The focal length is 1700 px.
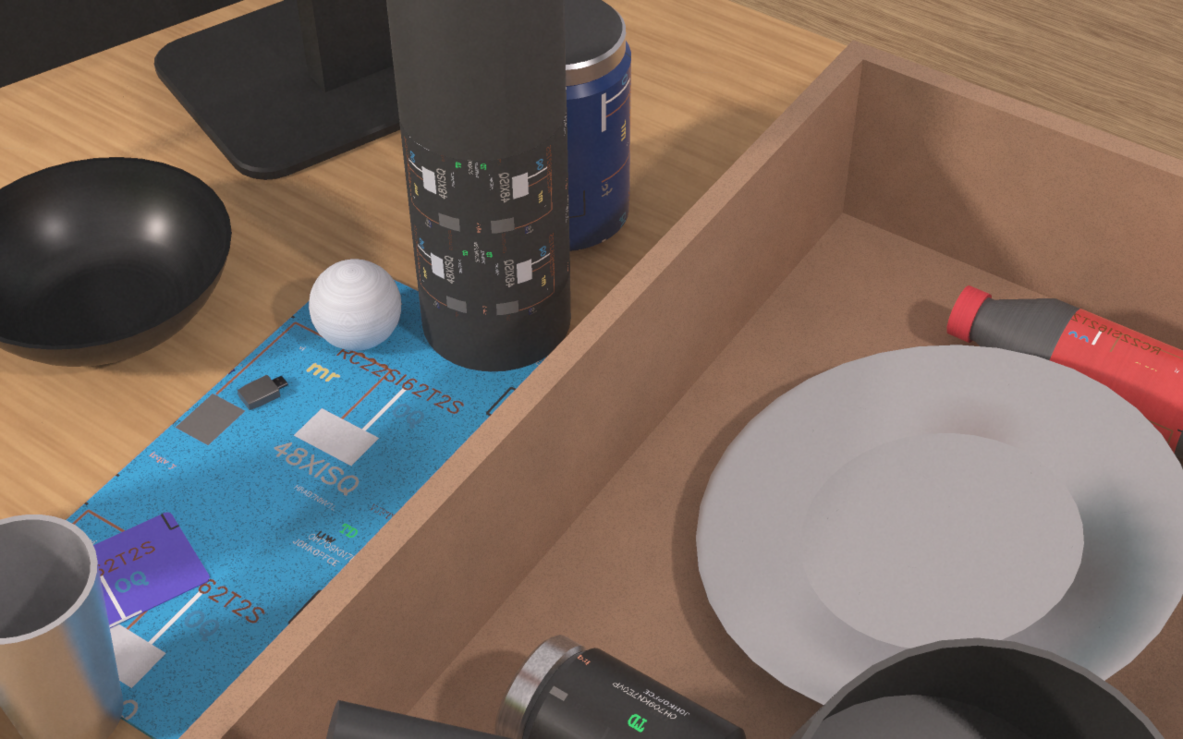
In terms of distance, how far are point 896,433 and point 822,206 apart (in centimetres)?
18.3

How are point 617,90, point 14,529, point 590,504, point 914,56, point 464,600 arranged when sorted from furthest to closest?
point 914,56, point 617,90, point 590,504, point 464,600, point 14,529

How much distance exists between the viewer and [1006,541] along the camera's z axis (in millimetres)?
842

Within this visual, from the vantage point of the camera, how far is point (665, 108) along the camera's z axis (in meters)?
1.148

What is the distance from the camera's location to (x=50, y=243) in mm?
1032

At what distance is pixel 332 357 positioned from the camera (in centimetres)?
98.3

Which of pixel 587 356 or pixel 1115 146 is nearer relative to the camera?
pixel 587 356

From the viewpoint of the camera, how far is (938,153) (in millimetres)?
995

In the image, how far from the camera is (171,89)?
1155 mm

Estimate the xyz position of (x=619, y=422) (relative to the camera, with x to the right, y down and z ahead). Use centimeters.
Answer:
(1.5, 2.8, 89.5)

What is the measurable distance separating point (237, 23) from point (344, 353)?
13.28 inches

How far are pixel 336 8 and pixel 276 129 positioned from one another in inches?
3.47

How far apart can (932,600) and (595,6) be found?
39.6 cm

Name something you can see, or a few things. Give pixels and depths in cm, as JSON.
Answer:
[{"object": "bowl", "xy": [105, 259], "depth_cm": 103.9}, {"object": "bottle", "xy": [1081, 350], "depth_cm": 91.5}]

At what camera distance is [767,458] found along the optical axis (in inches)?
35.44

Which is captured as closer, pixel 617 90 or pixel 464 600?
pixel 464 600

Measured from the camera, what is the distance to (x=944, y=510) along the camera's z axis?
0.864 m

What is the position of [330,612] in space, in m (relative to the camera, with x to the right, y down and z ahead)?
(-0.110, 0.102, 0.716)
